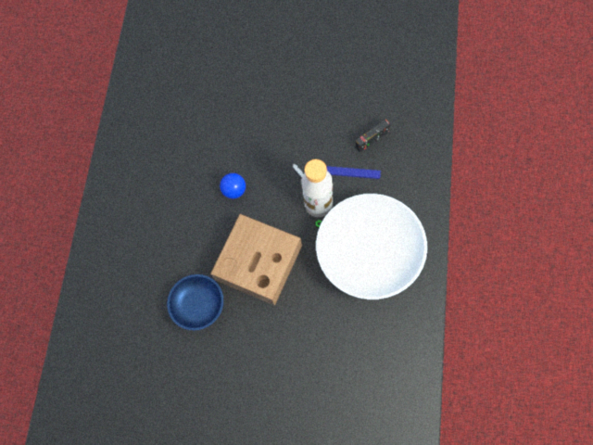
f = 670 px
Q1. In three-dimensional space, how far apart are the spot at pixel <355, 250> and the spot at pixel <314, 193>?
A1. ~12.5 cm

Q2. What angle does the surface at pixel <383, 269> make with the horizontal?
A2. ~3°

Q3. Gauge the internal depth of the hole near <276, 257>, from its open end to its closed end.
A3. ~1.6 cm

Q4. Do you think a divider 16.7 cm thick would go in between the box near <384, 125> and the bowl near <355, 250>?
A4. No

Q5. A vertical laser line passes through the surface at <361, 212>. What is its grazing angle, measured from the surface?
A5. ~40°

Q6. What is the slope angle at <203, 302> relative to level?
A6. ~0°

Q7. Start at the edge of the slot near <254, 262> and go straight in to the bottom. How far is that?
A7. ~1.2 cm

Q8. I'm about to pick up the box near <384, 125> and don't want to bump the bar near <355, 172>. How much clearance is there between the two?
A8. ~3.0 cm

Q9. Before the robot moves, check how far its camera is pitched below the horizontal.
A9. ~70°

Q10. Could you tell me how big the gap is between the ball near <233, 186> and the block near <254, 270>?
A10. ~3.7 cm

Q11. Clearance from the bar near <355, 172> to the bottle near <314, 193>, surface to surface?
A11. ~2.9 cm

